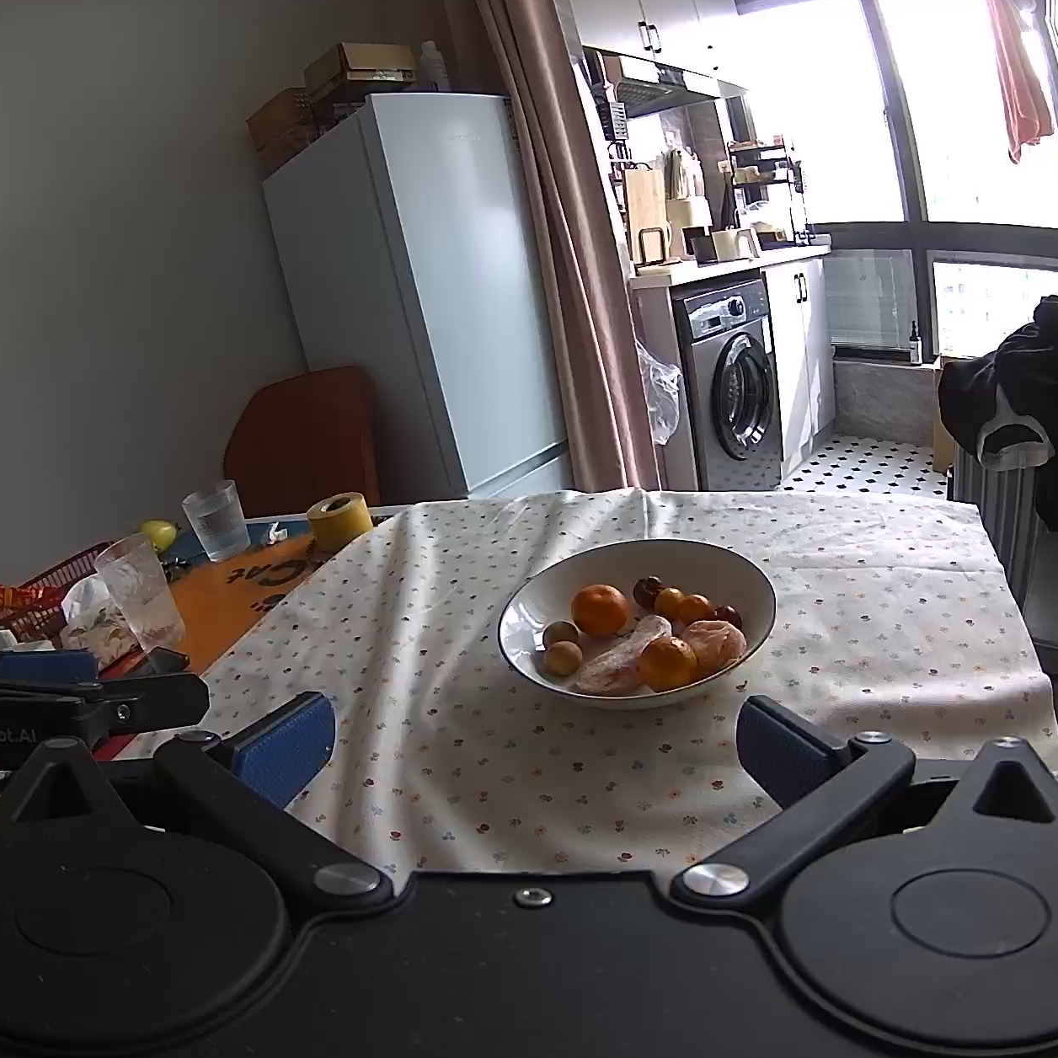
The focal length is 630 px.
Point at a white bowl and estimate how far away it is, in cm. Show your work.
Position in the image: (723, 574)
Edges: (498, 638), (775, 611)
Size in the image = sqrt((775 - 498)**2 + (638 - 611)**2) = 278 px
Real size ~ 20.6 cm
Depth = focal length * real size / size in the image = 630 * 20.6 / 278 = 46.7 cm
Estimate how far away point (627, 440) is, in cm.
156.7
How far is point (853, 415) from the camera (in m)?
2.699
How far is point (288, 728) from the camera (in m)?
0.109
